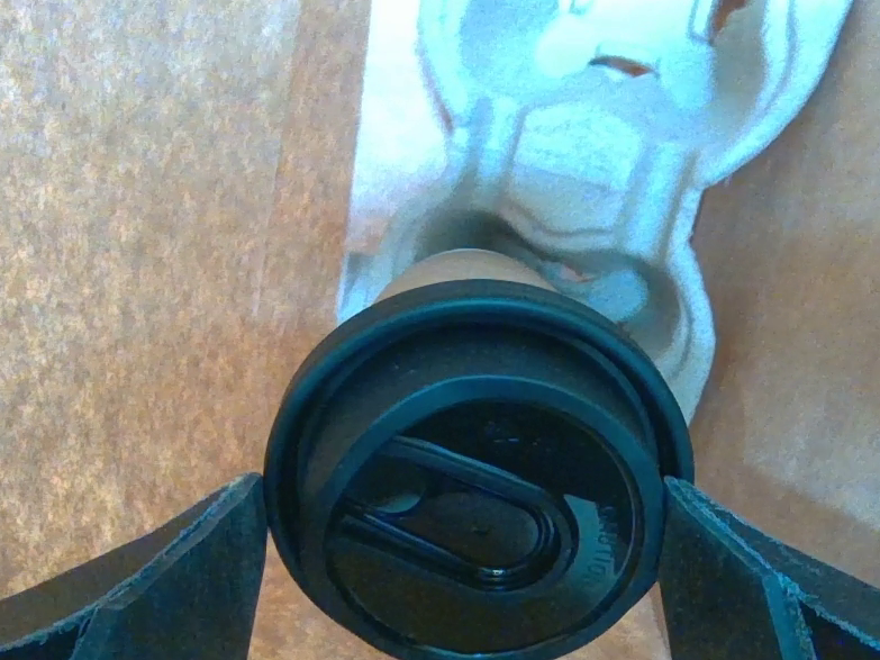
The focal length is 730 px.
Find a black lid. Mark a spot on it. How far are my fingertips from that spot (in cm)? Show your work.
Where the fingertips would meet: pixel (465, 501), depth ≈ 14.9 cm
Black lid: pixel (481, 436), depth ≈ 13.2 cm
Forward = object depth - fingertip depth = 13.2 - 14.9 = -1.7 cm
Right of the fingertips ≈ 0.3 cm
Down from the fingertips ≈ -1.4 cm
Straight-line distance = √(forward² + right² + down²) = √((-1.7)² + 0.3² + (-1.4)²) = 2.2 cm
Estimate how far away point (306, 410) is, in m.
0.138
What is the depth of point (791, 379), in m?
0.244
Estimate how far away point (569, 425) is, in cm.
13.0
